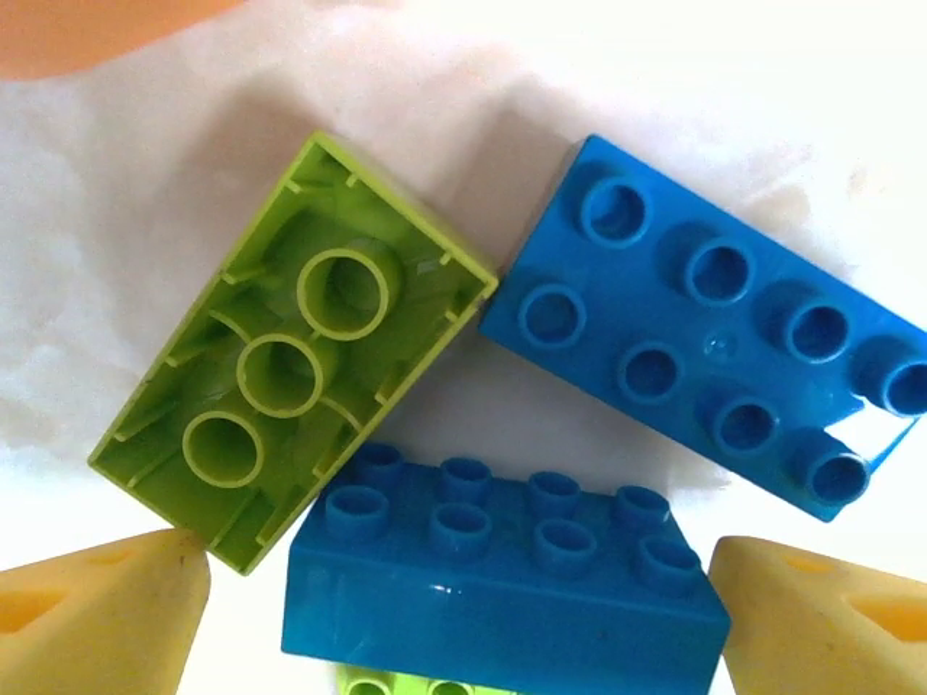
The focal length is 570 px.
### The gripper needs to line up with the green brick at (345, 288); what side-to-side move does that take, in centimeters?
Left: 1.9 cm

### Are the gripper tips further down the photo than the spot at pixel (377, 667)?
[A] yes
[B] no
B

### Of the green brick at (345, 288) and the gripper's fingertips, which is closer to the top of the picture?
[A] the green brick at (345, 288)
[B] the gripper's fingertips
A

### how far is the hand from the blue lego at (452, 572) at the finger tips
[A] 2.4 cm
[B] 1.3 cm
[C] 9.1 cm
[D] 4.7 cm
B

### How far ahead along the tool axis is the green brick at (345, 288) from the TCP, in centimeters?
2.1 cm

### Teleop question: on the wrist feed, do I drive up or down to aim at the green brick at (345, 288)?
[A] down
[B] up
B

